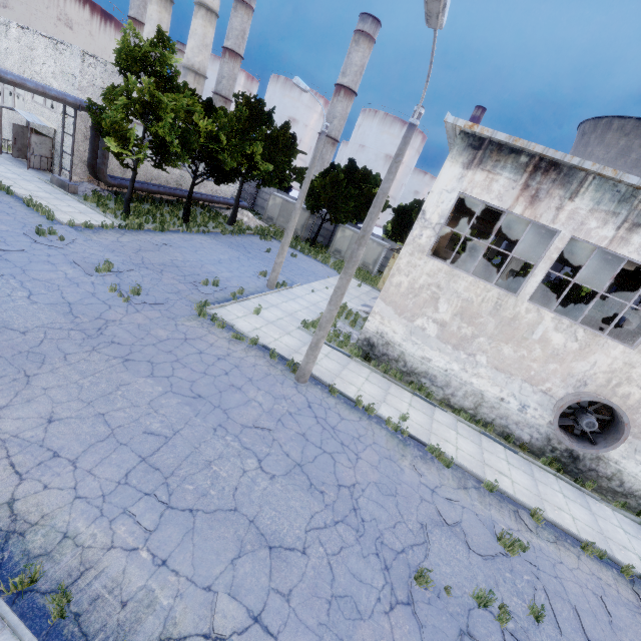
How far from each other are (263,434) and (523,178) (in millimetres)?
12158

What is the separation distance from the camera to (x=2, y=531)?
16.1ft

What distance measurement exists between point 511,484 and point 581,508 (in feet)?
9.32

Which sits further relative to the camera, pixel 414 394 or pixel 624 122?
pixel 624 122

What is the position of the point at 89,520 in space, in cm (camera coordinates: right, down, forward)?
(-393, 340, 545)

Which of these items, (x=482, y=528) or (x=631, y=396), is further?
(x=631, y=396)

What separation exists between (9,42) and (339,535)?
1351 inches

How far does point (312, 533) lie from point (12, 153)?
3020 cm

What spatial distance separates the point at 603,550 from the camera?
373 inches

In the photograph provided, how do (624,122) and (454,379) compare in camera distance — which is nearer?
(454,379)

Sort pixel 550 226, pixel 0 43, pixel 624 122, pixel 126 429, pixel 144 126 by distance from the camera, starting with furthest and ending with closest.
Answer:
1. pixel 624 122
2. pixel 0 43
3. pixel 144 126
4. pixel 550 226
5. pixel 126 429

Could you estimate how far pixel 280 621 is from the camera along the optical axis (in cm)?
522

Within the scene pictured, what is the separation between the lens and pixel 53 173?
22359 millimetres

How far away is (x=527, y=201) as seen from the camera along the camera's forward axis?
11.4 metres

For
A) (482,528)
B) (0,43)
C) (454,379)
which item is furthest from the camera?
(0,43)

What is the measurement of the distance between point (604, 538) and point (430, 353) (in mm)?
7914

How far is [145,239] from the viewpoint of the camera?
58.6ft

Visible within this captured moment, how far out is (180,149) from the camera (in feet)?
62.3

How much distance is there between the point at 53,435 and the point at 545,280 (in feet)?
311

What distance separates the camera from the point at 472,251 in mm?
34906

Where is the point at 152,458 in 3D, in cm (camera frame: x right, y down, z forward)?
(-359, 294, 685)

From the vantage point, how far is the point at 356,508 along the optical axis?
7.68 m

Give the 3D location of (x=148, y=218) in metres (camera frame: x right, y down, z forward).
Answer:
(-10.95, -6.48, 20.44)
